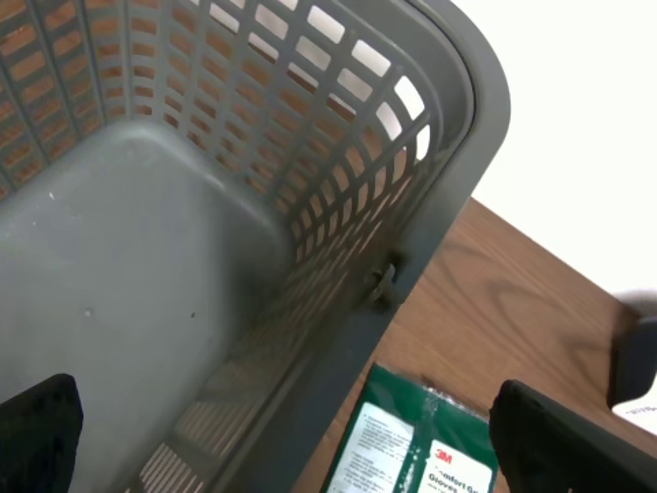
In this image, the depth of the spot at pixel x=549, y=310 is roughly 56.2 cm.
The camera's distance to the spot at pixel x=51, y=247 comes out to 38.1 cm.
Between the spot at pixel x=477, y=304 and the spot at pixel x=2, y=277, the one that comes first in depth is the spot at pixel x=2, y=277.
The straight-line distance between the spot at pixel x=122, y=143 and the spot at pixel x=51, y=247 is 12.7 cm.
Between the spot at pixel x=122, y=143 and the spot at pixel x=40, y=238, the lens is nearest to the spot at pixel x=40, y=238.
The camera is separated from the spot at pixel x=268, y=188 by 44.1 cm.
